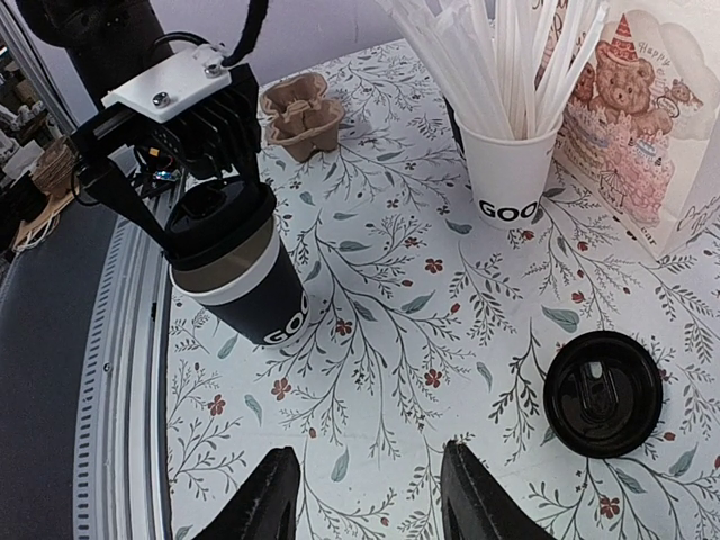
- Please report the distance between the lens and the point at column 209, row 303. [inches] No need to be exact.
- Maybe 10in.
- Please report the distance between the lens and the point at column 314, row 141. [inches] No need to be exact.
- Maybe 18in.
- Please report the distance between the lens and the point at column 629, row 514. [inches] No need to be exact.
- Maybe 7in.
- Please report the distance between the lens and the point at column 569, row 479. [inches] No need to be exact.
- Maybe 8in.
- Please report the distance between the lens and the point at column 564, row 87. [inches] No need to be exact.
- Maybe 9in.
